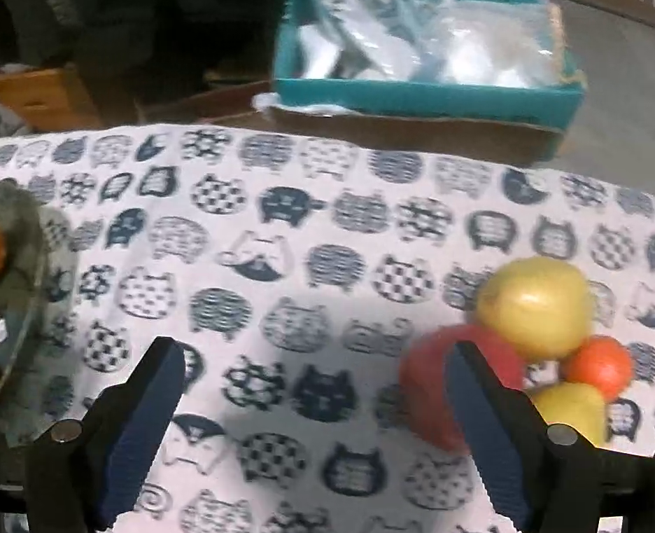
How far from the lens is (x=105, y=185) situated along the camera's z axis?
337 millimetres

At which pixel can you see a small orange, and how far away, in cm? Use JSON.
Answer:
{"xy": [600, 368], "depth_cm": 22.4}

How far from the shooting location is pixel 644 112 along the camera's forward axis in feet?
2.864

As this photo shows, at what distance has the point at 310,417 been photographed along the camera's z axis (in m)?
0.256

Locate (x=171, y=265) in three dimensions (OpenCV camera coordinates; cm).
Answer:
(-10.7, 0.0, 28.5)

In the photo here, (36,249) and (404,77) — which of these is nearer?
(36,249)

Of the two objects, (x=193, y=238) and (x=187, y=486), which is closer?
(x=187, y=486)

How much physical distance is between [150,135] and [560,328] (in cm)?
35.3

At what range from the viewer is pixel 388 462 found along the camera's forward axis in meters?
0.243

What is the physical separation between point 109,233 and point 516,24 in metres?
0.451

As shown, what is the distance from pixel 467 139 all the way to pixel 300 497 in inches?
15.82

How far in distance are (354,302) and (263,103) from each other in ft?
0.934

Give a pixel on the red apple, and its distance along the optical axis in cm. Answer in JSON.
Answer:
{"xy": [425, 393], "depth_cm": 21.0}

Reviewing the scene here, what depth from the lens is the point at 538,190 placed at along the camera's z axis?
300 millimetres

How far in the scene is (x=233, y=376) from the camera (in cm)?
26.4

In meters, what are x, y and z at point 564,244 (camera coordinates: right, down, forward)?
(0.178, -0.014, 0.290)

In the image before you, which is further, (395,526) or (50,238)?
(50,238)

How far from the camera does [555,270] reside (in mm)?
227

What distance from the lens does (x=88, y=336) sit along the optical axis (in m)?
0.255
